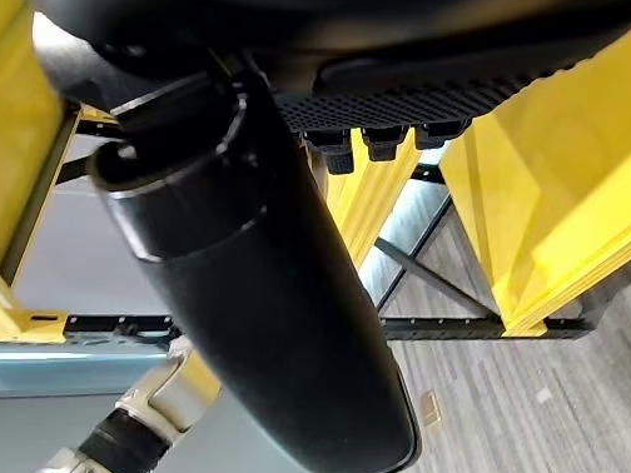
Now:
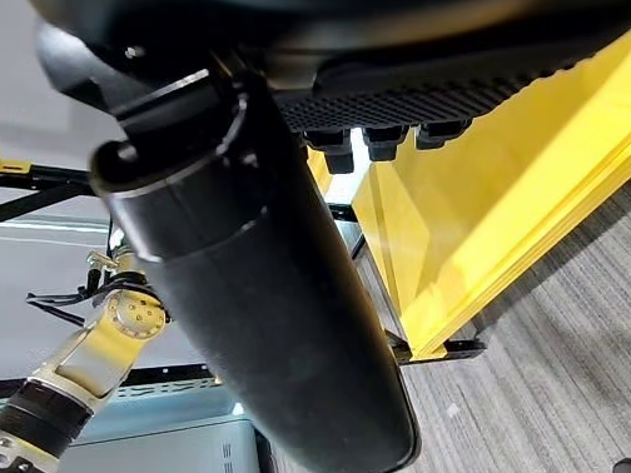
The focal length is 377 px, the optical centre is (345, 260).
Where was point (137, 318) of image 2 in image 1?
hidden
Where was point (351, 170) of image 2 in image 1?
on the gripper
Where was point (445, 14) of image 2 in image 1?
on the gripper
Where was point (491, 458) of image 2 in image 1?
[590, 452]
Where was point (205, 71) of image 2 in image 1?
on the gripper
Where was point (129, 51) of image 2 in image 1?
on the gripper
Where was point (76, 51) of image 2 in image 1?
on the gripper
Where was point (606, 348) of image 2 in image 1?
out of view
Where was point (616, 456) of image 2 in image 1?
out of view
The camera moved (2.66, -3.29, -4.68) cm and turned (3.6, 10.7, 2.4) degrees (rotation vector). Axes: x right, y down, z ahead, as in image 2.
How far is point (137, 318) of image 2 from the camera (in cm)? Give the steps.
Match in image 1: hidden, so can't triangulate
Depth ≈ 40.5 cm
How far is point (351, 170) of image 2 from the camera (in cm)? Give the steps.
Match in image 1: it moves with the camera, so can't triangulate
Depth ≈ 14.7 cm
